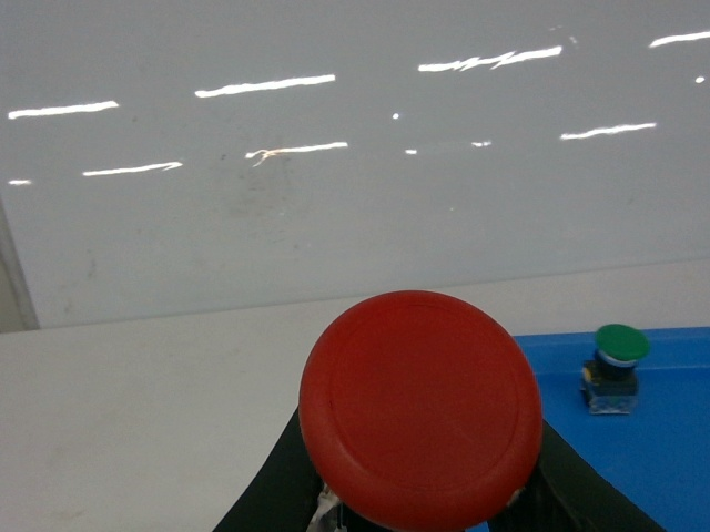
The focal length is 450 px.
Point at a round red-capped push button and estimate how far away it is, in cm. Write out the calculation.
Position in the image: (419, 410)
Endpoints: (300, 411), (540, 411)
Size in pixels = 540 - 300 = 240 px
Physical size ≈ 3.5 cm
Distance from the camera = focal length × physical size / size in pixels = 450 × 3.5 / 240 = 6.6 cm
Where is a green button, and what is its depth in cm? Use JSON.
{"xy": [622, 343], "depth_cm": 34.9}
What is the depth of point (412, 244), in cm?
56.3
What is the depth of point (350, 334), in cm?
7.0
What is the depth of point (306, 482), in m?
0.07
